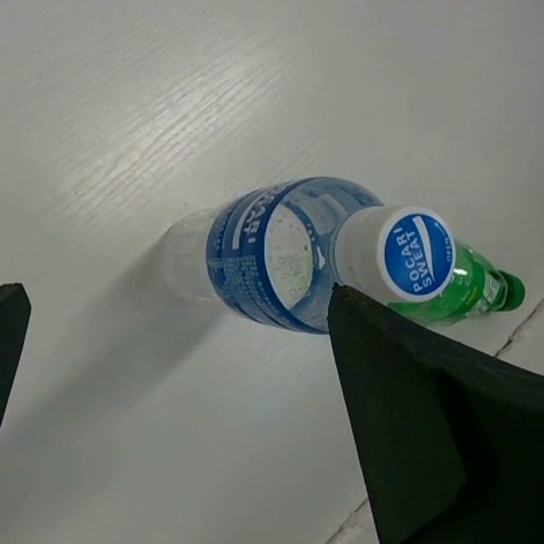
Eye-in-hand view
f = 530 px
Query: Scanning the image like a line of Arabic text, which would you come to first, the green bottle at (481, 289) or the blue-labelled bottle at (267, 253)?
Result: the green bottle
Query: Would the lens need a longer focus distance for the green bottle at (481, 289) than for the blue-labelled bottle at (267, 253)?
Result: yes
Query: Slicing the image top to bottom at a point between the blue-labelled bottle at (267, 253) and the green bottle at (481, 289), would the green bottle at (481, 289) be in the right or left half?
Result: right
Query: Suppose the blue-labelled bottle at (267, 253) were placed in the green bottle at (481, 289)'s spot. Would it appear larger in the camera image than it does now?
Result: no
